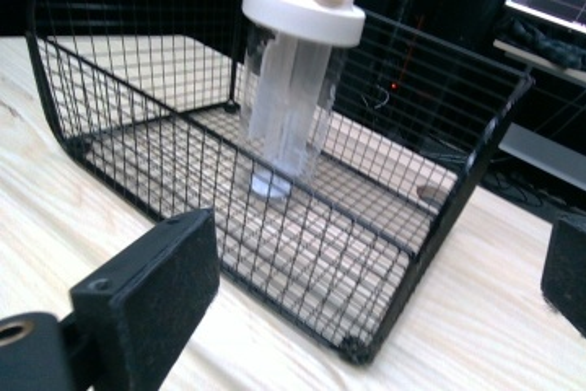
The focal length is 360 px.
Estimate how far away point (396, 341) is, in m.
0.251
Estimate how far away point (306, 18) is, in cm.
22.0
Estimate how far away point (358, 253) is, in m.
0.312
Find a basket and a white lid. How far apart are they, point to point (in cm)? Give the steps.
Basket: at (376, 180), depth ≈ 40.8 cm
White lid: at (326, 25), depth ≈ 22.6 cm
Gap across the image ≈ 10.4 cm
Depth gap = 40.8 − 22.6 = 18.2 cm
Distance = √(gap across the image² + depth gap²) = √(10.4² + 18.2²) = 21.0 cm
